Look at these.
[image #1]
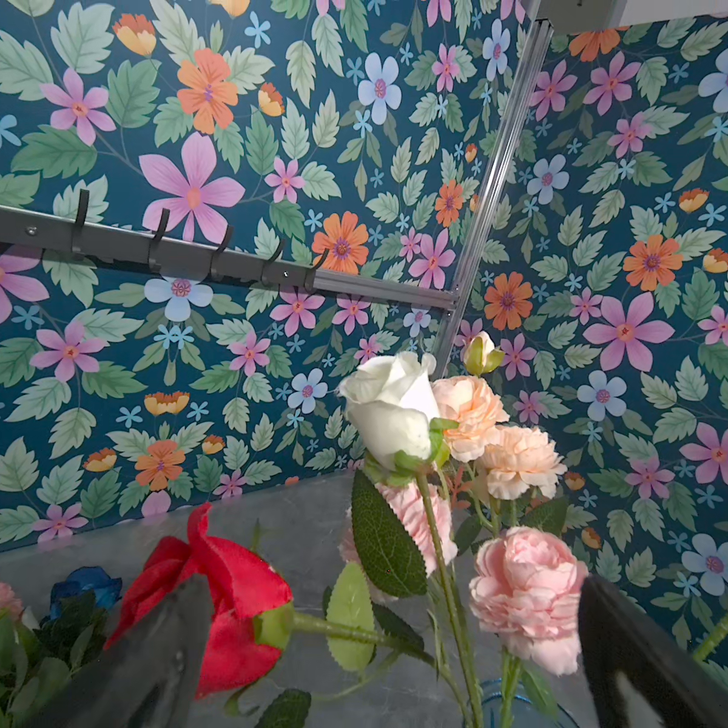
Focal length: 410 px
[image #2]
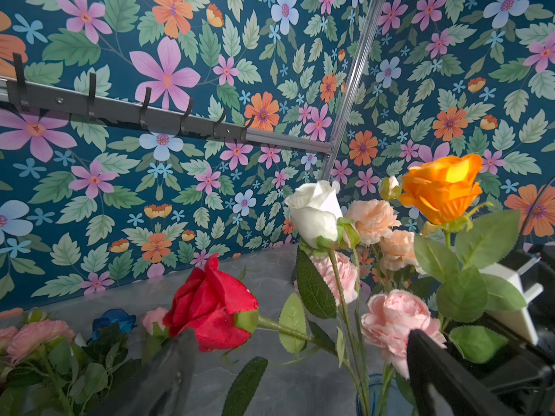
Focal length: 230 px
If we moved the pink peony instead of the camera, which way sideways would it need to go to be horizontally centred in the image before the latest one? Left.
